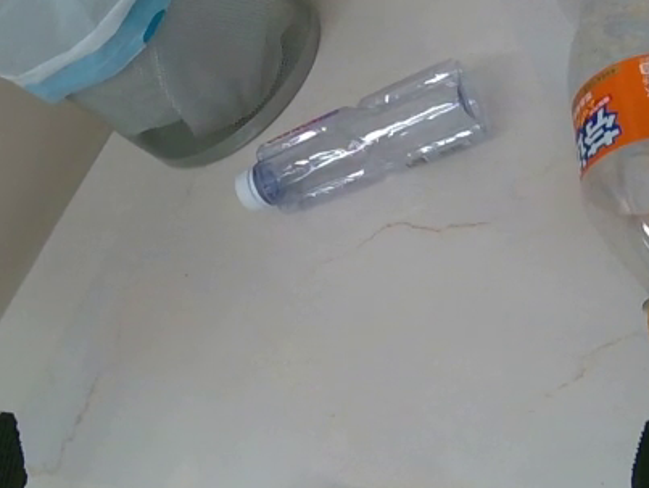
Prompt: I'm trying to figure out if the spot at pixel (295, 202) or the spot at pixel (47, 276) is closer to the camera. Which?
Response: the spot at pixel (295, 202)

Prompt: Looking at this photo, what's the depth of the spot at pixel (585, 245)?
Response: 34.6 cm

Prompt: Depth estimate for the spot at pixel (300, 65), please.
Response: 54.3 cm

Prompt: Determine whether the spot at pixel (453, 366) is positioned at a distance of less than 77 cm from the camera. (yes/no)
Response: yes

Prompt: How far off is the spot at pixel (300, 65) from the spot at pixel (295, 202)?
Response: 14.1 cm

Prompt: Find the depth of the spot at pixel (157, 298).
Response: 52.2 cm

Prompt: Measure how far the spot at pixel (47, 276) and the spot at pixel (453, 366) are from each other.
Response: 44.7 cm

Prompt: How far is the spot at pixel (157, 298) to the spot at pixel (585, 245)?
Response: 33.4 cm

